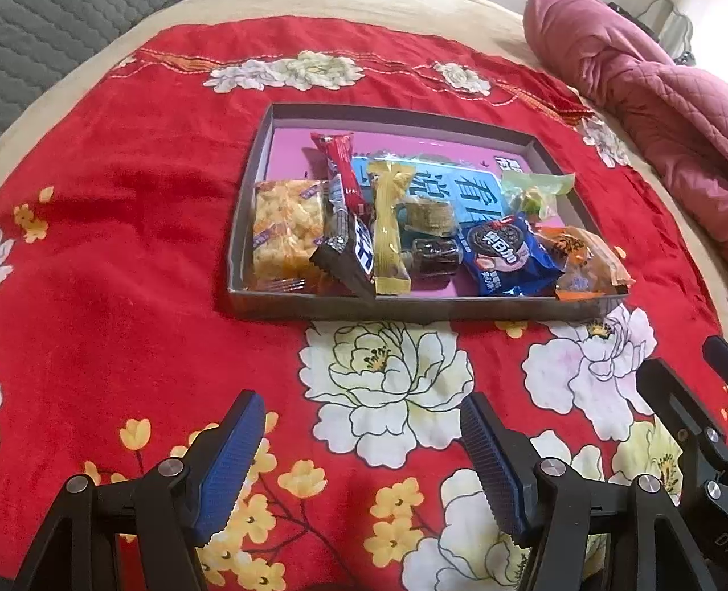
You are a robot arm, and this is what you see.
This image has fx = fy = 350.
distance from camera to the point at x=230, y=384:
17.7 cm
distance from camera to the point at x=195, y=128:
29.0 cm
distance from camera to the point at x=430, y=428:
18.7 cm
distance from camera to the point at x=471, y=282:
24.5 cm
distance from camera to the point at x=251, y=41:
42.9 cm
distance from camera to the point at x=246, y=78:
36.3 cm
